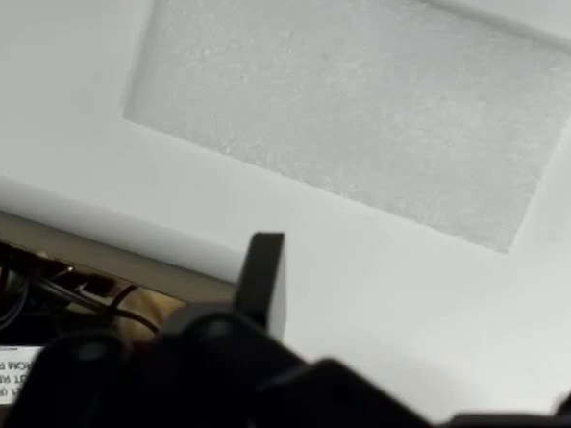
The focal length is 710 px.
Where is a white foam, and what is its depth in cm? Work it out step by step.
Pixel: (356, 88)
Endpoints: (152, 16), (548, 155)
Size in pixels = sqrt((548 - 152)^2 + (155 - 16)^2) = 420 px
Actual size: about 23.2 cm
Depth = focal length * actual size / size in pixels = 710 * 23.2 / 420 = 39.2 cm
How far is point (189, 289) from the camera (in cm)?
40.7
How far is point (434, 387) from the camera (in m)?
0.42
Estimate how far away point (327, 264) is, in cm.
41.6
